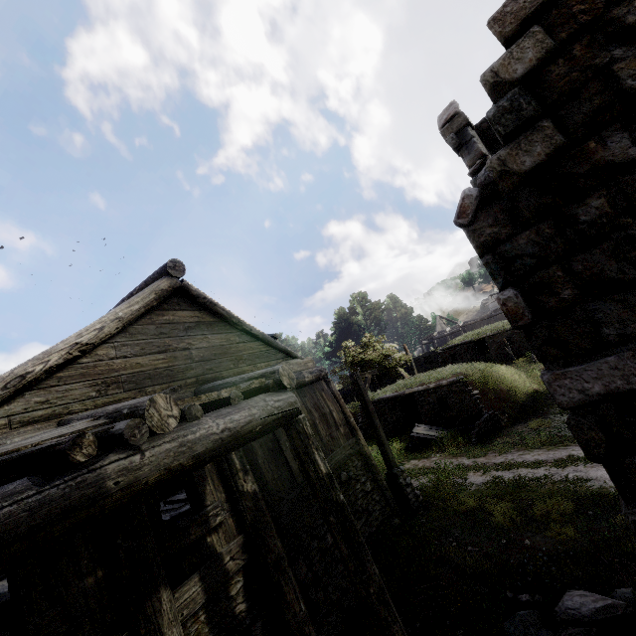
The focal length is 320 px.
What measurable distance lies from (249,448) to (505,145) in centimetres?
680

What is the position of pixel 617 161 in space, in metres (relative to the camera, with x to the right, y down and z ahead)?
(2.47, -1.29, 2.62)

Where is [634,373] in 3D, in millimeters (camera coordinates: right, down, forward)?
(2564, 447, 2576)

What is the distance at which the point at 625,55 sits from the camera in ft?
8.43

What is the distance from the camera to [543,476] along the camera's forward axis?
952 centimetres

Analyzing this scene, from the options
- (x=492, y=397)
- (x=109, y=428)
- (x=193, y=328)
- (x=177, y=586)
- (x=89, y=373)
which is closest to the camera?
(x=109, y=428)

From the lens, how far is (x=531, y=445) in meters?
12.8

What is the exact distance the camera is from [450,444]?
16.1 meters

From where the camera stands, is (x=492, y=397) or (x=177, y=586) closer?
(x=177, y=586)

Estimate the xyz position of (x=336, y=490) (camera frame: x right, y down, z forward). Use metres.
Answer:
(0.29, 2.71, 5.00)

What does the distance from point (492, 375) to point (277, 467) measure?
17.2 meters

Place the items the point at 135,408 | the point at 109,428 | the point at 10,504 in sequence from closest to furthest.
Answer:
the point at 10,504
the point at 109,428
the point at 135,408

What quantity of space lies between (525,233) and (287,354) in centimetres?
741

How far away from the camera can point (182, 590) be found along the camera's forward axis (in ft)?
15.4

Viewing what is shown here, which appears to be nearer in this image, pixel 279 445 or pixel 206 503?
pixel 206 503

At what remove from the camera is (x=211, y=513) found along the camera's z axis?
18.0 ft

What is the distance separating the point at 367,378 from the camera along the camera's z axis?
12414mm

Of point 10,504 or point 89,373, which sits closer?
point 10,504

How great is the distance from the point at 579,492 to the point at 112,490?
10.9m

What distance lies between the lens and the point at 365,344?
33094 mm

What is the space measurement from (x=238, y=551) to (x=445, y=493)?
313 inches

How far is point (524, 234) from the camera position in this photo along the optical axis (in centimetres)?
308

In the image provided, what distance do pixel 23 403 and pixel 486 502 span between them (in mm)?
11046
